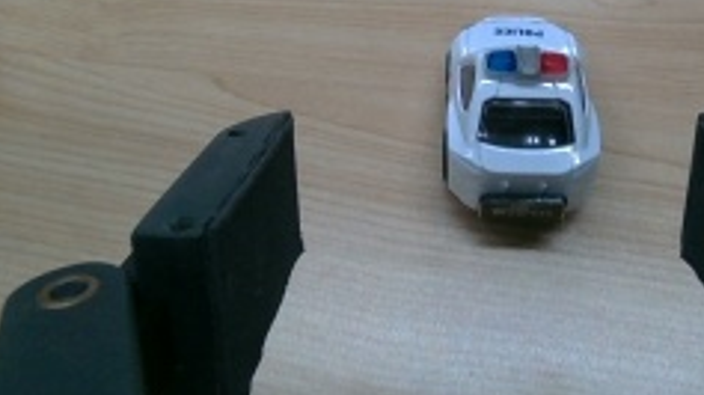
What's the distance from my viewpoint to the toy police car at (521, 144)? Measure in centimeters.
16.2
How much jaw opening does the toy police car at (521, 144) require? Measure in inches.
1.5
